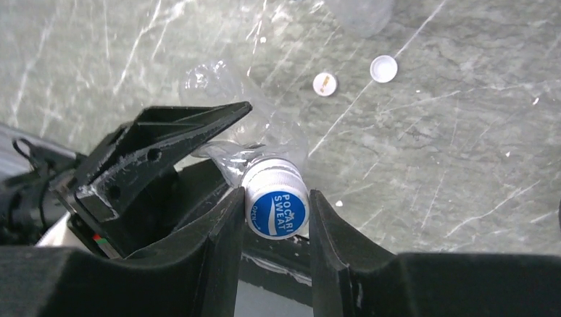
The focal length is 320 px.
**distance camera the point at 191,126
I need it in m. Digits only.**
0.219

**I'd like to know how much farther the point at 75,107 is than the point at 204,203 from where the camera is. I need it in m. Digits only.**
0.278

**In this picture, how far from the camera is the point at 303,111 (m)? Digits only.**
0.417

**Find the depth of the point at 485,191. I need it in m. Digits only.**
0.394

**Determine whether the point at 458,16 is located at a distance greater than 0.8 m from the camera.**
nope

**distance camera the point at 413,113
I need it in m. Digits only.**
0.385

